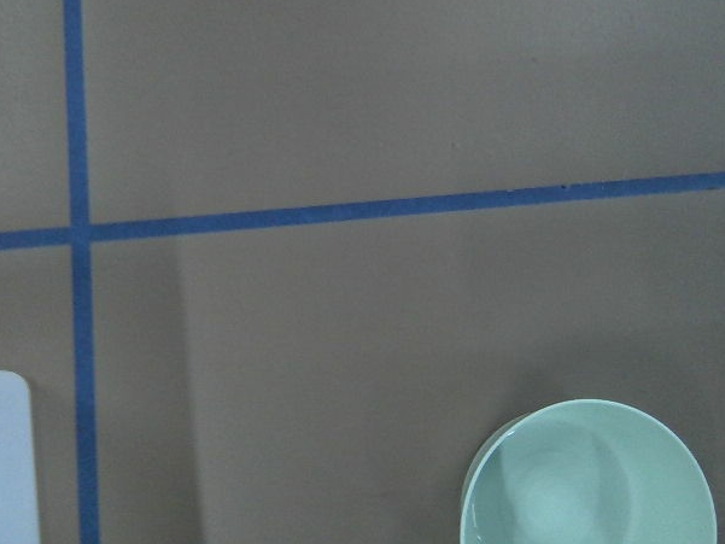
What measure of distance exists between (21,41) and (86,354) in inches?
6.86

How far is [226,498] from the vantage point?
11.15 inches

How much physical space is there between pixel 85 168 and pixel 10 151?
0.132ft

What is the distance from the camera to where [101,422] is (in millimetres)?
283

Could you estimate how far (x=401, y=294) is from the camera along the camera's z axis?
30.2 centimetres

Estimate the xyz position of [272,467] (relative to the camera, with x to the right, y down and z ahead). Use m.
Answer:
(-0.046, 0.100, 0.287)

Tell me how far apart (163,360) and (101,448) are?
0.053 meters

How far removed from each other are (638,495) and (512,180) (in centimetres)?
18.1

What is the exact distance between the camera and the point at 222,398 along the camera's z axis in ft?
0.949

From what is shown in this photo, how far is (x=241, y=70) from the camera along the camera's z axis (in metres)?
0.311

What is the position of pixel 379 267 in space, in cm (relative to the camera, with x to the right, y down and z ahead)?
(0.9, -0.3, 30.3)

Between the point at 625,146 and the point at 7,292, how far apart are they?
1.130 ft

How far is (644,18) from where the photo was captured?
332mm

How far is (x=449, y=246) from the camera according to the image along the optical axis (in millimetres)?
307

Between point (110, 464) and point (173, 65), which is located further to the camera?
point (173, 65)

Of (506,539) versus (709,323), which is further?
(709,323)

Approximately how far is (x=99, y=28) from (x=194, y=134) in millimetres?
80

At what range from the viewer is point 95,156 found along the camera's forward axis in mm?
300

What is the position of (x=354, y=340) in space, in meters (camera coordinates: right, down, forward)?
(-0.004, 0.037, 0.297)

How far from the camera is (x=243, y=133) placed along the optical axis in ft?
1.007
